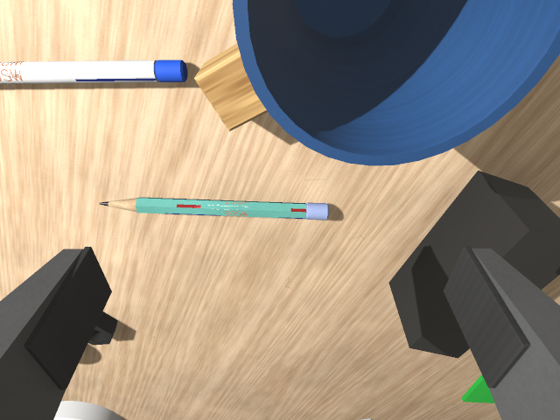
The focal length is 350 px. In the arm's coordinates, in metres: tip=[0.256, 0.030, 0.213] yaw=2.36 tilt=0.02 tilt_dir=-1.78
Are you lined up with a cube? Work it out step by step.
Cube: pixel (229, 88)
Where the gripper would land: (280, 104)
Gap right in the picture ≈ -0.022 m
Gap up in the picture ≈ 0.016 m
Picture right, in the arm's axes = (cos(yaw), sin(yaw)) = (cos(2.36), sin(2.36)) = (-0.710, 0.704)
Picture up, in the arm's axes = (-sin(yaw), cos(yaw)) = (-0.704, -0.710)
Move = gap right · picture right + gap up · picture up = -0.022 · (-0.710, 0.704) + 0.016 · (-0.704, -0.710) = (0.004, -0.027) m
Goal = tip + move = (0.256, 0.030) + (0.004, -0.027) = (0.260, 0.003) m
Length of the move = √(0.004² + (-0.027)²) = 0.027 m
Lined up (within 0.02 m)? 0.027 ≥ 0.02, so no
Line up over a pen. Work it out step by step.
Pen: pixel (93, 72)
Where the gripper would land: (280, 104)
Gap right in the picture ≈ -0.086 m
Gap up in the picture ≈ 0.019 m
Picture right, in the arm's axes = (cos(yaw), sin(yaw)) = (cos(2.36), sin(2.36)) = (-0.710, 0.704)
Picture up, in the arm's axes = (-sin(yaw), cos(yaw)) = (-0.704, -0.710)
Move = gap right · picture right + gap up · picture up = -0.086 · (-0.710, 0.704) + 0.019 · (-0.704, -0.710) = (0.048, -0.074) m
Goal = tip + move = (0.256, 0.030) + (0.048, -0.074) = (0.304, -0.044) m
Length of the move = √(0.048² + (-0.074)²) = 0.088 m
Lined up to begin with (within 0.02 m)? 0.088 ≥ 0.02, so no
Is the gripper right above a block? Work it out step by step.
Block: pixel (474, 225)
Where the gripper would land: (280, 104)
Gap right in the picture ≈ 0.107 m
Gap up in the picture ≈ -0.058 m
Picture right, in the arm's axes = (cos(yaw), sin(yaw)) = (cos(2.36), sin(2.36)) = (-0.710, 0.704)
Picture up, in the arm's axes = (-sin(yaw), cos(yaw)) = (-0.704, -0.710)
Move = gap right · picture right + gap up · picture up = 0.107 · (-0.710, 0.704) + (-0.058) · (-0.704, -0.710) = (-0.035, 0.117) m
Goal = tip + move = (0.256, 0.030) + (-0.035, 0.117) = (0.221, 0.147) m
Length of the move = √((-0.035)² + 0.117²) = 0.122 m
Lined up (within 0.02 m)? 0.122 ≥ 0.02, so no
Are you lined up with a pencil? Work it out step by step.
Pencil: pixel (223, 207)
Where the gripper would land: (280, 104)
Gap right in the picture ≈ -0.034 m
Gap up in the picture ≈ -0.059 m
Picture right, in the arm's axes = (cos(yaw), sin(yaw)) = (cos(2.36), sin(2.36)) = (-0.710, 0.704)
Picture up, in the arm's axes = (-sin(yaw), cos(yaw)) = (-0.704, -0.710)
Move = gap right · picture right + gap up · picture up = -0.034 · (-0.710, 0.704) + (-0.059) · (-0.704, -0.710) = (0.066, 0.018) m
Goal = tip + move = (0.256, 0.030) + (0.066, 0.018) = (0.322, 0.048) m
Length of the move = √(0.066² + 0.018²) = 0.068 m
Lined up (within 0.02 m)? 0.068 ≥ 0.02, so no
